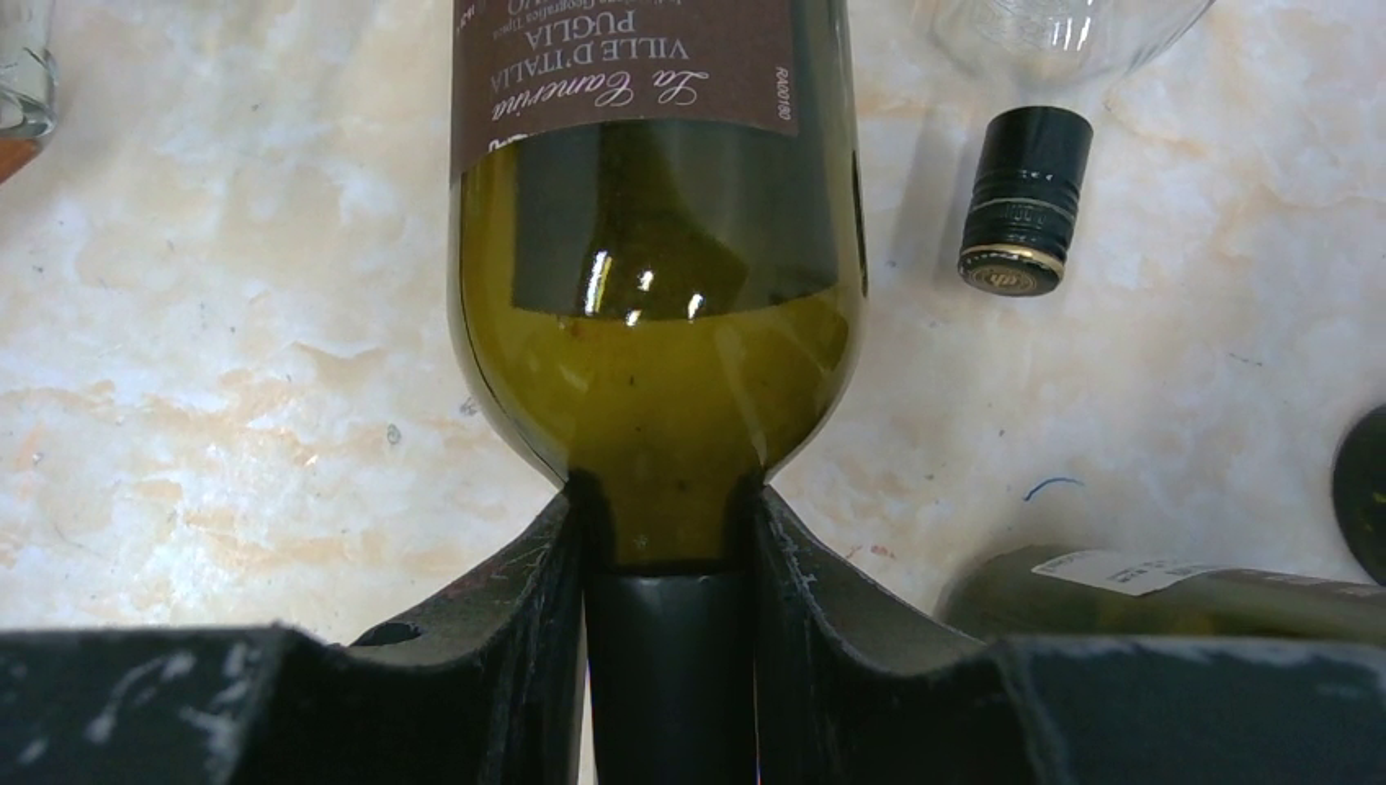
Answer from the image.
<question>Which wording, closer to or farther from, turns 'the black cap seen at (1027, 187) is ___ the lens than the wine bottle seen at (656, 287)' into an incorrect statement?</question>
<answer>Closer to.</answer>
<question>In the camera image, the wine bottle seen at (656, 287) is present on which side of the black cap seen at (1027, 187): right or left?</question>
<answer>Left.</answer>
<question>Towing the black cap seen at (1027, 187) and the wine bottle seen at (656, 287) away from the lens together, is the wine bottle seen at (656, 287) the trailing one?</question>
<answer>Yes.</answer>
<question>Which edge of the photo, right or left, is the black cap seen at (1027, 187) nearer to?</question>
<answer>Right.</answer>
